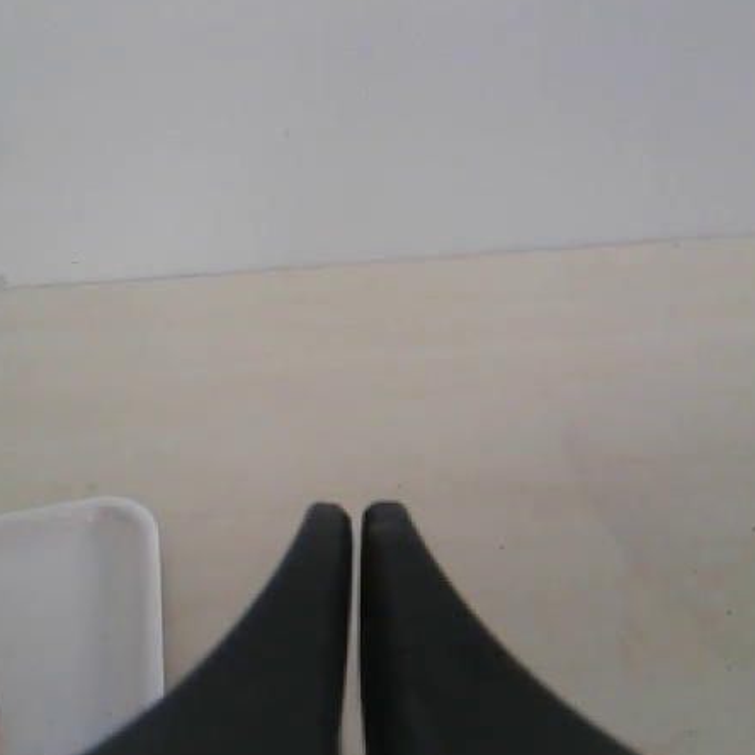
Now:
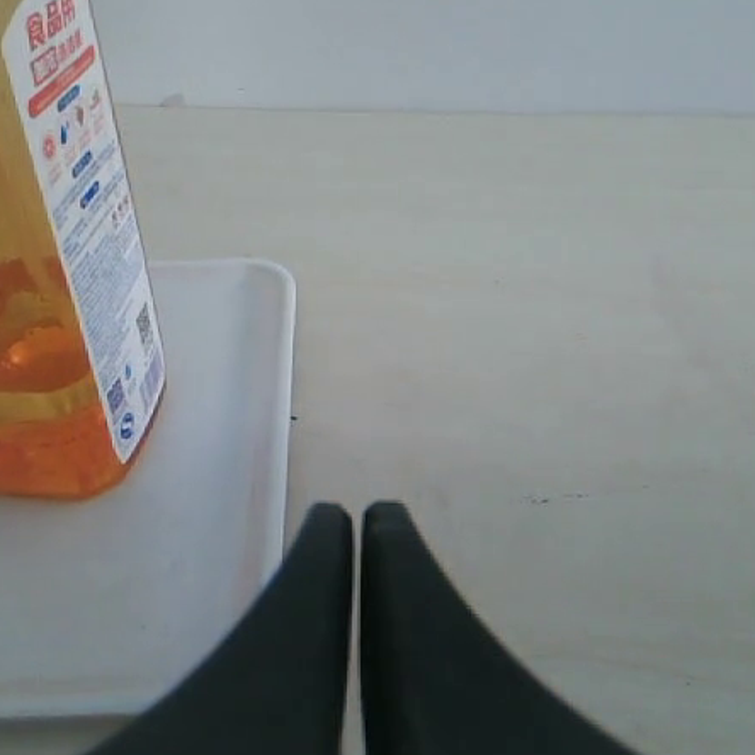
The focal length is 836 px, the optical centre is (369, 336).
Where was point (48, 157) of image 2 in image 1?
out of view
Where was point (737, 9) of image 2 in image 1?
[591, 145]
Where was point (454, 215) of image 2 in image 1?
[335, 398]
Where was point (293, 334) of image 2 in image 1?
[160, 603]
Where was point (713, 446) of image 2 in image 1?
[687, 690]
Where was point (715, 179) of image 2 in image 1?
[600, 323]
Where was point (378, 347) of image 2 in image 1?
hidden
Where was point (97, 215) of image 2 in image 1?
out of view
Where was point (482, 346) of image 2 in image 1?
hidden
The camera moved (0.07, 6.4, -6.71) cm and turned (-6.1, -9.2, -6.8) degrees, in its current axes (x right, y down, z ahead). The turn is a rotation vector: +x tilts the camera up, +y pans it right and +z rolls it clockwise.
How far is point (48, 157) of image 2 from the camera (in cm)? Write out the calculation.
Match in image 1: out of view, so can't triangulate
Depth by eye ≈ 26.5 cm
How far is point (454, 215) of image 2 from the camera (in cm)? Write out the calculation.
Match in image 1: (335, 398)
Lens distortion: small
Corrected for the turn = (335, 398) rotated by (6.1, 9.2, 6.8) degrees = (468, 313)
Parallax in y = 313 - 215 = 98 px
Pixels from centre = 313 - 336 = -23 px
Depth = (focal length * move down - pixels from centre * move ahead) / parallax = (836 * 6.4 - (-23) * (-6.71)) / 98 = (5350.4 - 154.33) / 98 = 5196.07 / 98 = 53.0 cm
